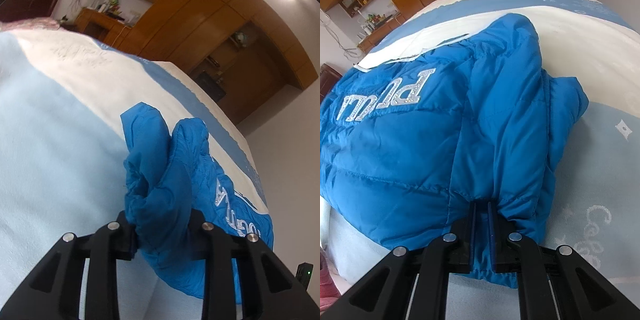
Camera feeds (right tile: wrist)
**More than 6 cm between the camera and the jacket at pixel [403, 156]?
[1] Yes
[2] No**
1

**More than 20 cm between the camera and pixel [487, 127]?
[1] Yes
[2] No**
2

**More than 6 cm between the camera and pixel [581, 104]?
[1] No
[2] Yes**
2

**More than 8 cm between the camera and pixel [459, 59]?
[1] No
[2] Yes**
2

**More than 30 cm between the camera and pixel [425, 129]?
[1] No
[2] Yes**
1

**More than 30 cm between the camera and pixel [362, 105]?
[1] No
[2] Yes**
1

